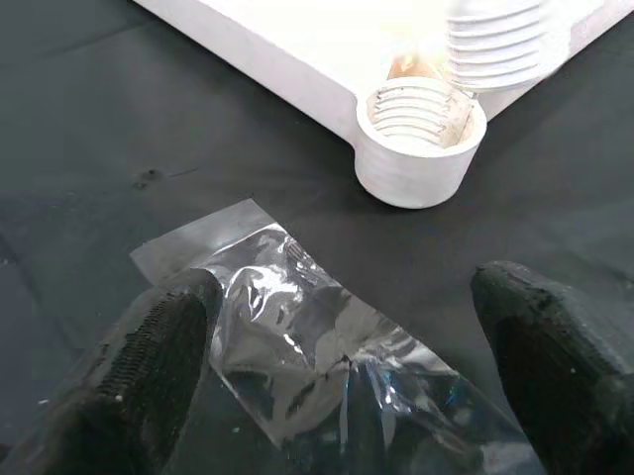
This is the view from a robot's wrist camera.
Next, the distance between the open corner socket at (421, 138) and the point at (161, 439). Use centimeters. Round it. 16 cm
Tell me if the open corner socket at (421, 138) is nearer to the camera than 9.3 cm. no
Give me the depth of the point at (482, 121). Use centimeters. Round it. 17 cm
